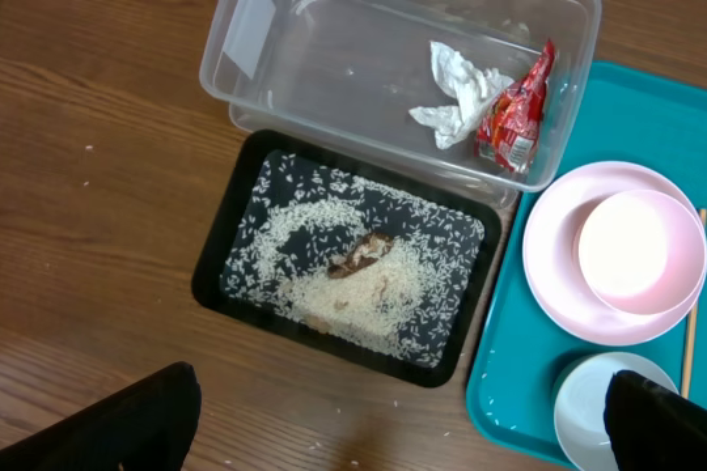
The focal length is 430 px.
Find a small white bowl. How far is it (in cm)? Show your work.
Pixel: (643, 253)
Edge pixels: (579, 252), (706, 252)
Apparent span = 706 − 579 = 127 px
True span ≈ 11.5 cm
Depth = focal length × true span / apparent span = 430 × 11.5 / 127 = 38.9 cm
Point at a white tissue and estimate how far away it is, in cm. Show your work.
Pixel: (469, 85)
Edge pixels: (435, 139), (471, 63)
Apparent span = √((471 − 435)² + (139 − 63)²) = 84 px
True span ≈ 8.6 cm
Depth = focal length × true span / apparent span = 430 × 8.6 / 84 = 44.0 cm
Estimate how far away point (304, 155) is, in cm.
44.6
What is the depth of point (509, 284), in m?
0.444
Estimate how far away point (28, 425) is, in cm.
44.1
